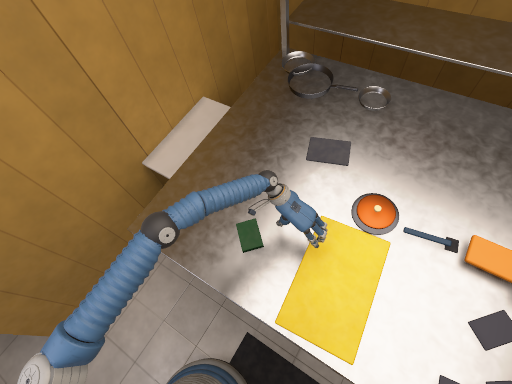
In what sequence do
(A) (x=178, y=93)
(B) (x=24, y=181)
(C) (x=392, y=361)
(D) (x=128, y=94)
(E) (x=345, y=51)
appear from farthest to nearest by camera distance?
(E) (x=345, y=51)
(A) (x=178, y=93)
(D) (x=128, y=94)
(B) (x=24, y=181)
(C) (x=392, y=361)

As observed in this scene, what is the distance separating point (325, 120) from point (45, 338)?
2.478 m

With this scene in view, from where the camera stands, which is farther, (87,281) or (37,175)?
(87,281)

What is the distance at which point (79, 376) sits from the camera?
72.6 centimetres

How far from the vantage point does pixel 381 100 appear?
165.5 cm

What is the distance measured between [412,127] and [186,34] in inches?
59.76

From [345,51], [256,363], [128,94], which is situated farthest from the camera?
[345,51]

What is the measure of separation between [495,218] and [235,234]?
45.68 inches

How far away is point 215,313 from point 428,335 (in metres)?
1.375

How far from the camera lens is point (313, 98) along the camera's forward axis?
5.661 ft

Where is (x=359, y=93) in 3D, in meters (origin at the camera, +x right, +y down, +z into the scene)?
(0.607, -0.578, 1.661)

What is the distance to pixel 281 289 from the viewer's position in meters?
1.205

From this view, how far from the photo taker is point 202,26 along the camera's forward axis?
1.961 m

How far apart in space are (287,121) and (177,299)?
4.905 feet

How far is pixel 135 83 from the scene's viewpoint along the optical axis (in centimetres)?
170.2

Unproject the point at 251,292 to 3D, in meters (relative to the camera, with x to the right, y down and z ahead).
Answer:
(-0.019, 0.431, 1.214)

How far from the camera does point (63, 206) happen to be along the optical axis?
1.642 meters

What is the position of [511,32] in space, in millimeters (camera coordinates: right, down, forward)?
(1353, -845, 1500)

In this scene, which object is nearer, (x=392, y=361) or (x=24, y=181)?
(x=392, y=361)

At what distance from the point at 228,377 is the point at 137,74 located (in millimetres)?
1857

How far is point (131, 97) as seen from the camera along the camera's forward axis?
67.69 inches

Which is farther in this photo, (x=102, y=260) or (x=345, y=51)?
(x=345, y=51)

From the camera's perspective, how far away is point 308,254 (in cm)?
125.1
